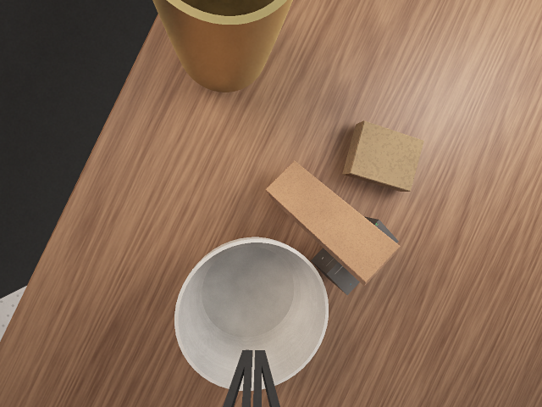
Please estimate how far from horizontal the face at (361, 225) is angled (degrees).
34°
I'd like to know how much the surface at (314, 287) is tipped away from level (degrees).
81°
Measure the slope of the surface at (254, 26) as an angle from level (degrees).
89°
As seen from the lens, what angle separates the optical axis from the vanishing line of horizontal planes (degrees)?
80°
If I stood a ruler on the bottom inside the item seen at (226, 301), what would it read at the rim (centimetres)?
5.9 cm
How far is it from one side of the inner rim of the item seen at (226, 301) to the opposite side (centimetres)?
12.9 cm
